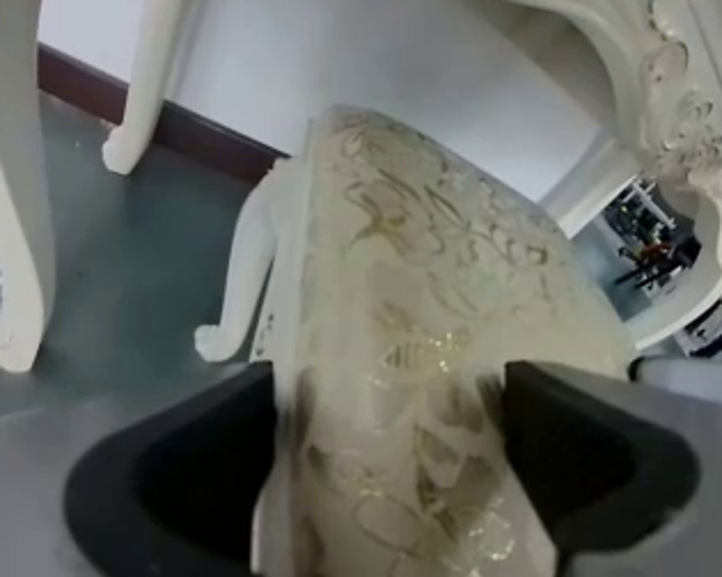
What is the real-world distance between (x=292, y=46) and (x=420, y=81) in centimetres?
24.1

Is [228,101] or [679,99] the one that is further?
[228,101]

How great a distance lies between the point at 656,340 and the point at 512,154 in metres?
0.49

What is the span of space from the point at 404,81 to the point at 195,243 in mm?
476

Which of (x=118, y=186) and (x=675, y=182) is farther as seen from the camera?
(x=118, y=186)

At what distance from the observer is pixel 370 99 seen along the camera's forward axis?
0.57 m

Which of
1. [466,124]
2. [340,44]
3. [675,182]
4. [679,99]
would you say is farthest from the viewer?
[466,124]

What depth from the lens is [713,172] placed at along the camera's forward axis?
0.21 m

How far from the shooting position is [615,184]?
64.3 centimetres

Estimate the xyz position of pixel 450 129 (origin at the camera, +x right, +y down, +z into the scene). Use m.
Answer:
(0.178, -0.317, 0.625)

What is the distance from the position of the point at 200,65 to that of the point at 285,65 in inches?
6.11

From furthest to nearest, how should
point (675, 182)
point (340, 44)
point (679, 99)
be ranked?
1. point (340, 44)
2. point (675, 182)
3. point (679, 99)

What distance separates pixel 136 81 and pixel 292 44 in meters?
0.26

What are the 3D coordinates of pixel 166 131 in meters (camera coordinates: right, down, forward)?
(-0.393, -0.286, 0.594)

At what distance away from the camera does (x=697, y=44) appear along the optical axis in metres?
0.12

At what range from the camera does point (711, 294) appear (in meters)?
0.44

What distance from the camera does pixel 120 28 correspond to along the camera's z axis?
0.43 metres

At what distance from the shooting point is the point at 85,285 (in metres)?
0.46

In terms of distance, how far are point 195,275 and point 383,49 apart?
0.50 metres

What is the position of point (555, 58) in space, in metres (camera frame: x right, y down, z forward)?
(0.305, -0.349, 0.405)

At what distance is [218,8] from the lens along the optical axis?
1.392 ft

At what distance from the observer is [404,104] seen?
579 millimetres

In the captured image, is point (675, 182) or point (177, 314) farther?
point (177, 314)
